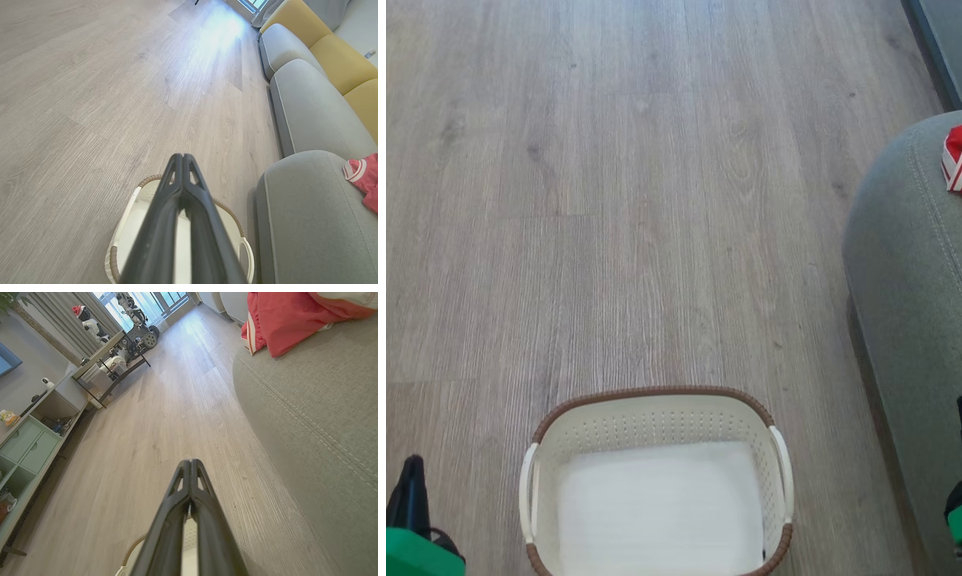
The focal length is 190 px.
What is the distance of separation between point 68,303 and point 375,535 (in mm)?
4130

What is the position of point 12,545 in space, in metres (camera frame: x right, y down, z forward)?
(-1.297, 0.819, 1.392)

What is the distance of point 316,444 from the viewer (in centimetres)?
20.0

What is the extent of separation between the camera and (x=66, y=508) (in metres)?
1.240

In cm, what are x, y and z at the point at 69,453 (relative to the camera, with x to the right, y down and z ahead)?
(-120.5, 19.9, 197.4)

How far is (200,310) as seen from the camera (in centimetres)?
270.9

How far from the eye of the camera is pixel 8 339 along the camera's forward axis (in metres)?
2.299

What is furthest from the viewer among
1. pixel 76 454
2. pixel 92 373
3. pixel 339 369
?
pixel 92 373

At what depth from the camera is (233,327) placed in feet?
5.057

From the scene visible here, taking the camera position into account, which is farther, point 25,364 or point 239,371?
point 25,364

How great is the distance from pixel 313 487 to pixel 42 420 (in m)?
2.563

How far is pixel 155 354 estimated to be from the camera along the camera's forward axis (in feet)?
8.526

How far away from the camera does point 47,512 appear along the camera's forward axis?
54.98 inches

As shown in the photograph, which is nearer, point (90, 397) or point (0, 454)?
point (0, 454)

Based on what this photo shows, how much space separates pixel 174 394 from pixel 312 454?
123.8 cm

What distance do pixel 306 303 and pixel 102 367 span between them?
104.09 inches

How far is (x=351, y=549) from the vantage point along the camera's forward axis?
0.179 m

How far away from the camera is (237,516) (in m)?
0.559

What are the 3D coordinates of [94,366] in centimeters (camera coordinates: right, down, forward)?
(-109.9, -77.4, 226.4)

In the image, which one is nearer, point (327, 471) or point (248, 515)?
point (327, 471)

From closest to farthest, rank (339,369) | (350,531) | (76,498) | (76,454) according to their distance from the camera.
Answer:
1. (350,531)
2. (339,369)
3. (76,498)
4. (76,454)

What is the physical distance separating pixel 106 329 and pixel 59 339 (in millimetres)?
756

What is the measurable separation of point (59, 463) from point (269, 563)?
7.132 ft
